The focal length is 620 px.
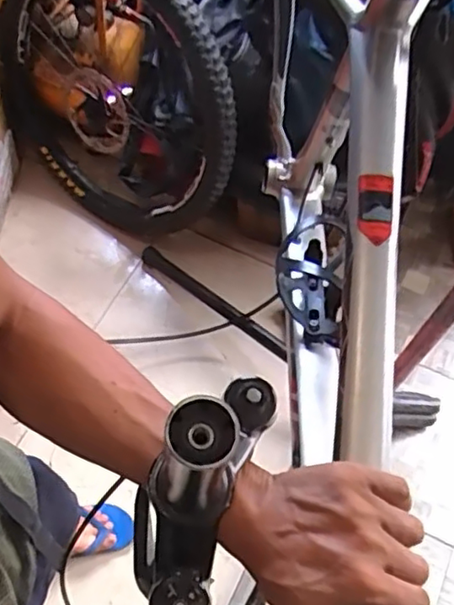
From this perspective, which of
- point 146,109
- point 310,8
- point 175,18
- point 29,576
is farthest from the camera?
point 146,109

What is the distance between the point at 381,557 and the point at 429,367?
131.8 centimetres

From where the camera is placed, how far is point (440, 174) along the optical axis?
1.900 m

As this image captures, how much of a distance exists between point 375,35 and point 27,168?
4.740 ft

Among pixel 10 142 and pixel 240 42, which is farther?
pixel 10 142

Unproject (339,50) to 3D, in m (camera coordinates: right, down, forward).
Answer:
(0.239, -0.544, 1.428)

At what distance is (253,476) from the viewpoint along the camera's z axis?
42.7 centimetres

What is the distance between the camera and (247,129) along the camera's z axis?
147.0 centimetres

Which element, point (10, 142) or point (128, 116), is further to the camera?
point (10, 142)

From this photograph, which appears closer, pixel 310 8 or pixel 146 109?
pixel 310 8

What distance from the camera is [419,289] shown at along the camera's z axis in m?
1.749

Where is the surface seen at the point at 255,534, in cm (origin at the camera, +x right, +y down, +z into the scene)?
(1.9, 15.3, 40.2)

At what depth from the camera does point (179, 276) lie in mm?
1637

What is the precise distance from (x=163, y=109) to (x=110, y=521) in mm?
994

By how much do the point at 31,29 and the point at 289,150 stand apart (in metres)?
0.965

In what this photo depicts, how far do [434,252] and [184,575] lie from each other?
1.559m

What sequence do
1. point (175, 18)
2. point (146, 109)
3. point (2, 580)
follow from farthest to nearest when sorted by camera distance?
point (146, 109) > point (175, 18) > point (2, 580)

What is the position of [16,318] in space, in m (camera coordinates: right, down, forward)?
(-0.143, 0.011, 0.413)

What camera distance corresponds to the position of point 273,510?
40.6 cm

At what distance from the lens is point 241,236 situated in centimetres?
176.3

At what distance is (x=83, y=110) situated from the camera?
59.26 inches

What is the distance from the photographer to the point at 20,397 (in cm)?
42.8

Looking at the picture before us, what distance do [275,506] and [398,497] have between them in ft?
0.260
